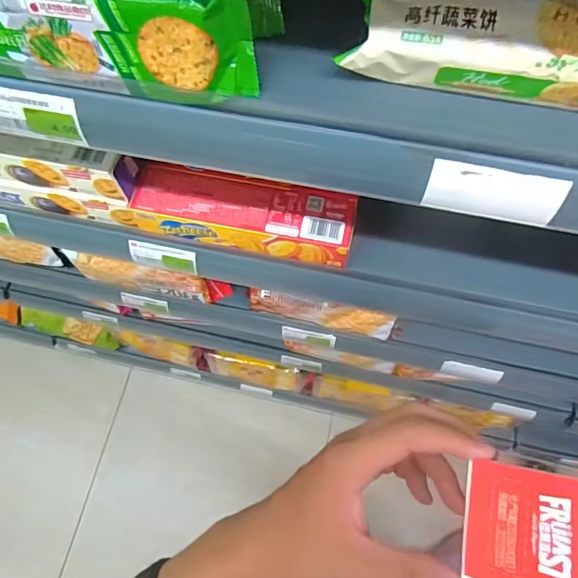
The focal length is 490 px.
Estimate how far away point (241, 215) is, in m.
0.495
